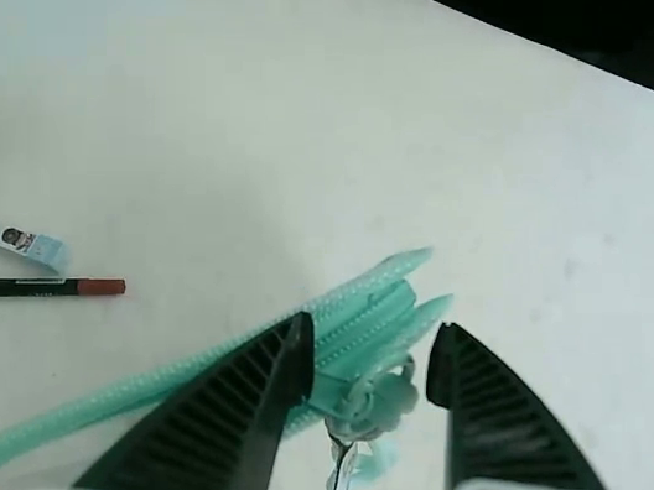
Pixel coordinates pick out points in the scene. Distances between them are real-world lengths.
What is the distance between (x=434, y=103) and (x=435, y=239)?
0.084m

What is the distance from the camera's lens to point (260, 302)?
0.305 metres

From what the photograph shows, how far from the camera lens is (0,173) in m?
0.316

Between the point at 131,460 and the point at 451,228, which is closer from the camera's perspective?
the point at 131,460

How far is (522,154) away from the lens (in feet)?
1.090

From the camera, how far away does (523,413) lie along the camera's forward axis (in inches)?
3.98

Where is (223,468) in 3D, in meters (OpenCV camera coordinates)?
(-0.016, 0.036, 0.089)

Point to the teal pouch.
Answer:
(91, 406)

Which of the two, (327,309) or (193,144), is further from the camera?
(193,144)

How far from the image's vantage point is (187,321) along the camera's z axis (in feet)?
0.990

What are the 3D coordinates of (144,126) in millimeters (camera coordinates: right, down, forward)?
(-105, -68, 325)

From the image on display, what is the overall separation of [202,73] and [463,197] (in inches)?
6.70

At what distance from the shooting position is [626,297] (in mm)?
317

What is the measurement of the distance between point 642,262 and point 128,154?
0.302m

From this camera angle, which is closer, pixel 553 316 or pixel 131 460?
pixel 131 460

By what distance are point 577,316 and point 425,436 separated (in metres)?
0.112

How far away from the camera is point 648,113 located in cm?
34.0

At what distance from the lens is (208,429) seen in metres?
0.097
